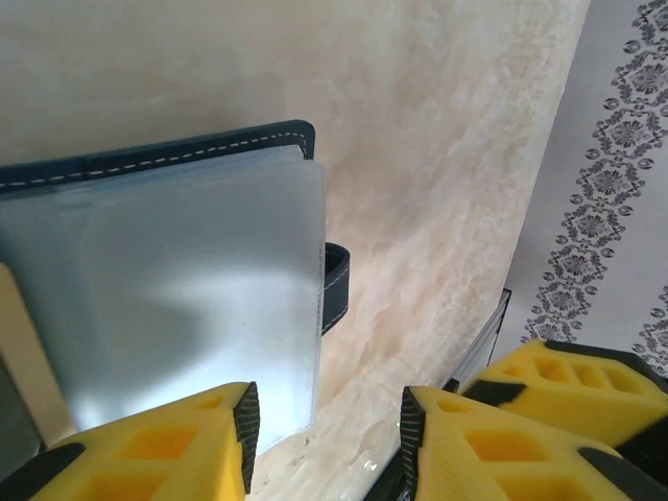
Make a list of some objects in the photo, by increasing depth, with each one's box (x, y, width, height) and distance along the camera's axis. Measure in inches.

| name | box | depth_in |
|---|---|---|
| blue card holder | [0, 120, 350, 308] | 2.7 |
| beige and gray object | [0, 264, 76, 182] | 2.9 |

